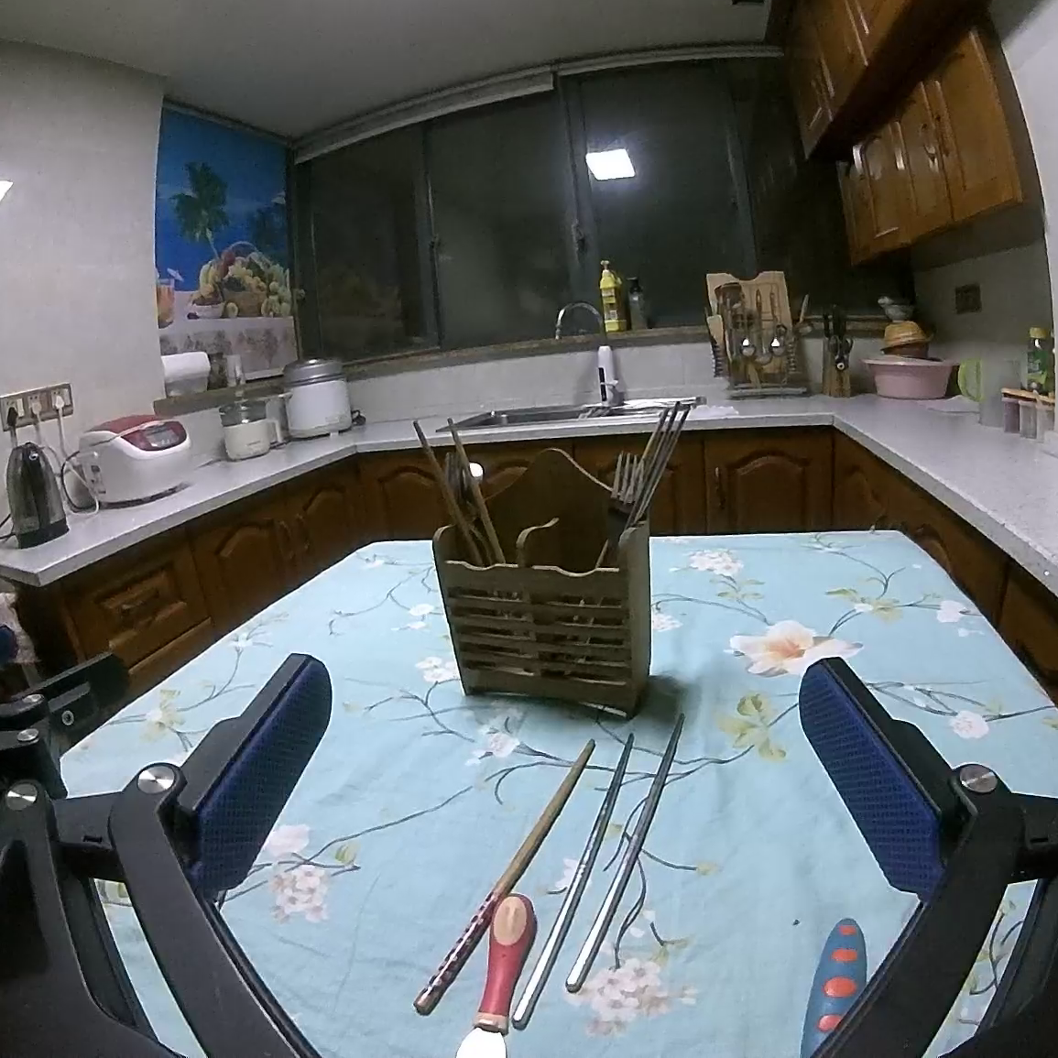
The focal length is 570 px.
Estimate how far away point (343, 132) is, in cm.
209.8
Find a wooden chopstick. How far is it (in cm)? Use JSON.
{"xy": [506, 882], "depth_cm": 24.5}
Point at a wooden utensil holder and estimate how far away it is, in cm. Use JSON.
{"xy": [561, 626], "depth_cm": 39.0}
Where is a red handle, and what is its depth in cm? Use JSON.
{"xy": [511, 935], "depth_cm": 20.6}
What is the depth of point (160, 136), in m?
1.393
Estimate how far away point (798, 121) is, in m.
1.727
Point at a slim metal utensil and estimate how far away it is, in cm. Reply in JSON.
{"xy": [659, 782], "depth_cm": 31.4}
